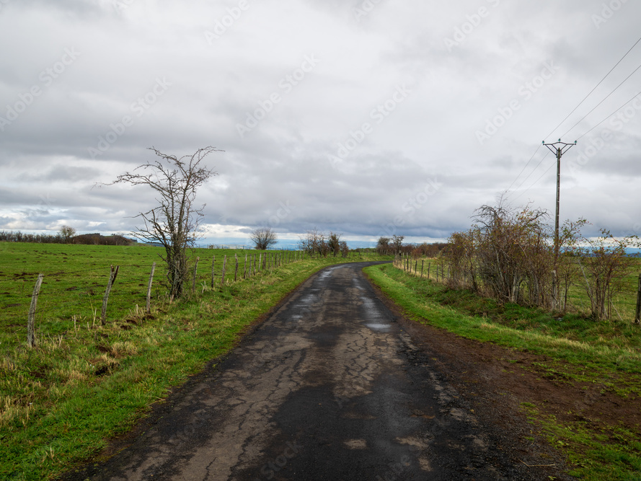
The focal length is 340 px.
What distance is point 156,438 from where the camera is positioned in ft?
15.1

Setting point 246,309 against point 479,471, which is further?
point 246,309

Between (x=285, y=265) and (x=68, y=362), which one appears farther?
(x=285, y=265)

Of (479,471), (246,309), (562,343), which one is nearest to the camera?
(479,471)

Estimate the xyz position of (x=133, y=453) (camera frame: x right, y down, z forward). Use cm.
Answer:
(-236, 269, 427)

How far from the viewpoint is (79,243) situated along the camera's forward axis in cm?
7767

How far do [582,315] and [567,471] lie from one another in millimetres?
10086

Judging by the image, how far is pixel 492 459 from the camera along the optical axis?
4177 millimetres

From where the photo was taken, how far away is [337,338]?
1006 cm

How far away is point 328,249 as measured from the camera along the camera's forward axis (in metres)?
68.3

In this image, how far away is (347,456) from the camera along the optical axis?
416cm

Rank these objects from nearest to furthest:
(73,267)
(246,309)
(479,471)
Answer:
1. (479,471)
2. (246,309)
3. (73,267)

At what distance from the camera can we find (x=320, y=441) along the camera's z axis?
4.49m

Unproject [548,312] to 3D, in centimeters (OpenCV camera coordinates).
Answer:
(870, 277, 1299)

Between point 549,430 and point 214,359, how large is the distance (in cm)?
661

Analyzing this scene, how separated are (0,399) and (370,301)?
46.2 ft

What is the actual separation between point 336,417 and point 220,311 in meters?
8.99

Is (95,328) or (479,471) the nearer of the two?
(479,471)

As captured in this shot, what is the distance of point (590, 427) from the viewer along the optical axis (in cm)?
514

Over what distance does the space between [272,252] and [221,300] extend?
5525 cm

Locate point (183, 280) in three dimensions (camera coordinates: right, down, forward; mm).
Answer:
(-6097, 1811, 15038)

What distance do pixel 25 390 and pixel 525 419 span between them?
8407mm

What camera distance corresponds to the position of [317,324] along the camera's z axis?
11770 mm
